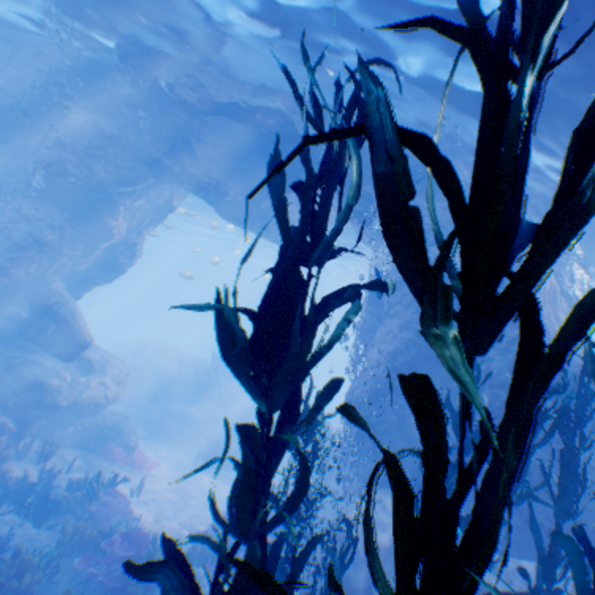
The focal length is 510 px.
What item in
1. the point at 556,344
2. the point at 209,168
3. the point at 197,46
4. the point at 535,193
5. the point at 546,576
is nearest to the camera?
the point at 556,344

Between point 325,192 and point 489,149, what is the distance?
1597 millimetres

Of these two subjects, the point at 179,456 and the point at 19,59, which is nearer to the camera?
the point at 19,59

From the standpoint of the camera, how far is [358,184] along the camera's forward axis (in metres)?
3.04

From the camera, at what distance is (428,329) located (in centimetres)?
122

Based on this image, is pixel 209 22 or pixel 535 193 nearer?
pixel 209 22

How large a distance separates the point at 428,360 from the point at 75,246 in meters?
13.3

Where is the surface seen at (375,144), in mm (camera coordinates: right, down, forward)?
(244, -471, 1496)

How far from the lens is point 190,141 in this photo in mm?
16426

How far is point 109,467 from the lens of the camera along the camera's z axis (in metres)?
19.3

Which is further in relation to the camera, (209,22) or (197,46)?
(197,46)

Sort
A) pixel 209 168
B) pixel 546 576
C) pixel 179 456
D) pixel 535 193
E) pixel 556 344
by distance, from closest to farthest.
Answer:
pixel 556 344, pixel 546 576, pixel 535 193, pixel 209 168, pixel 179 456

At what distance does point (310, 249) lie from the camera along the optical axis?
3249 millimetres

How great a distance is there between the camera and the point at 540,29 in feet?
4.99

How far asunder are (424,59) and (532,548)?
11030 mm

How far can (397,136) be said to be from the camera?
1524mm

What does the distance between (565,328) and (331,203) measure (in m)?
2.00

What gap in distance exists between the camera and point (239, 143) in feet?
56.2

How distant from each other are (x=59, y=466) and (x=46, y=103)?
11.9m

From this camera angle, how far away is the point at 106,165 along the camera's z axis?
17288mm

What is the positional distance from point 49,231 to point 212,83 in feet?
25.9

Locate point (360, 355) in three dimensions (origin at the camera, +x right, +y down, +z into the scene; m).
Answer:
(2.05, 1.75, 15.98)

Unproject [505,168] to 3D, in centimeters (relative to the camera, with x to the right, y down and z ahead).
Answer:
(59, -37, 134)
